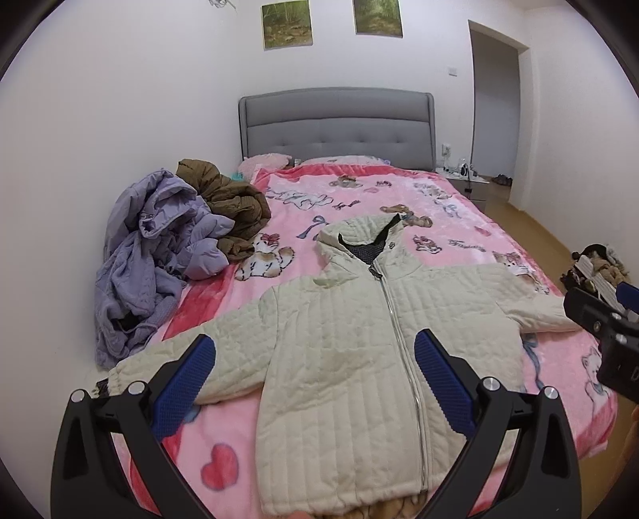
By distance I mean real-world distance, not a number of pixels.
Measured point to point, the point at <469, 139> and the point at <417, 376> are 7.5ft apart.
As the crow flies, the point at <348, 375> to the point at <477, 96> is 13.8ft.
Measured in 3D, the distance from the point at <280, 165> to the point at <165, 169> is 3.6ft.
